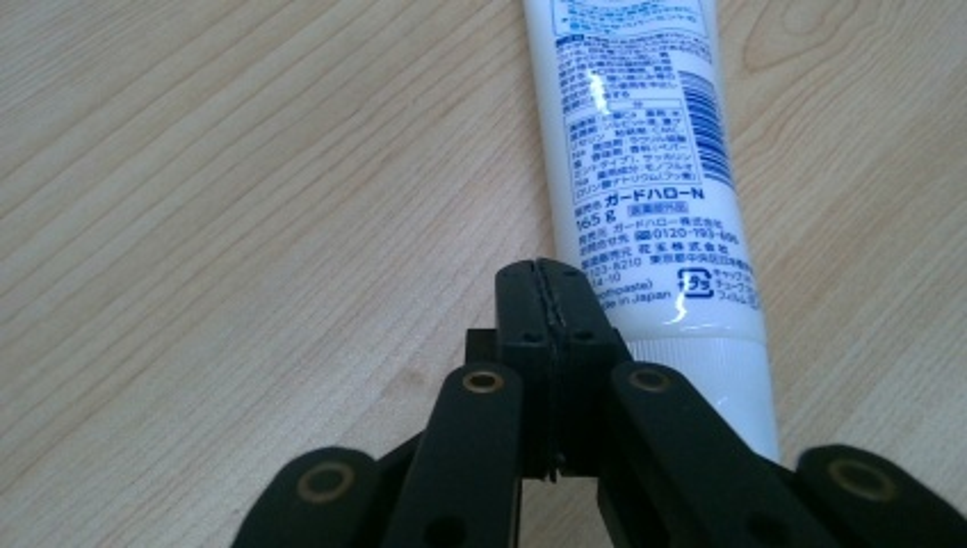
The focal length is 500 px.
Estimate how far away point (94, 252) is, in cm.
13.4
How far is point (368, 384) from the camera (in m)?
0.124
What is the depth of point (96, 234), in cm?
13.5
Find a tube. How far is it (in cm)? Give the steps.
Position in the image: (637, 160)
Opposite edges: (557, 244), (740, 217)
Span in pixels = √((740 − 557)² + (244 − 217)²) = 185 px
True span ≈ 3.9 cm
Depth = focal length × true span / span in pixels = 500 × 3.9 / 185 = 10.5 cm
